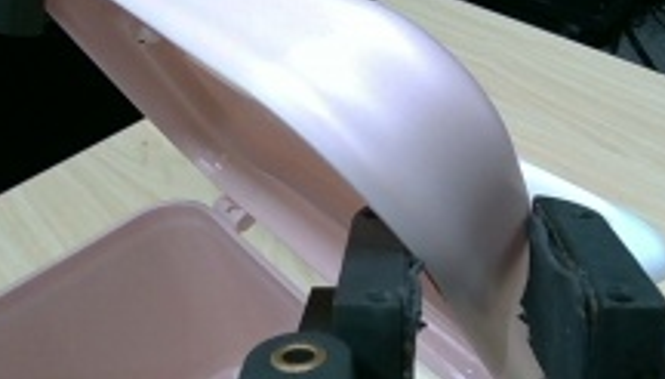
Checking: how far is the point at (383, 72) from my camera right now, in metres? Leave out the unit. 0.090
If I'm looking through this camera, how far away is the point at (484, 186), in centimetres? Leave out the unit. 9.2
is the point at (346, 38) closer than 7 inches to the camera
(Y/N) Y
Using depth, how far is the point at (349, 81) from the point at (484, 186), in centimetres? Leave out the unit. 2.3
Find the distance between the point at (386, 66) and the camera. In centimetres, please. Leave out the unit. 9.1
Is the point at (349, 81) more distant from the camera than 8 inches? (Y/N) N
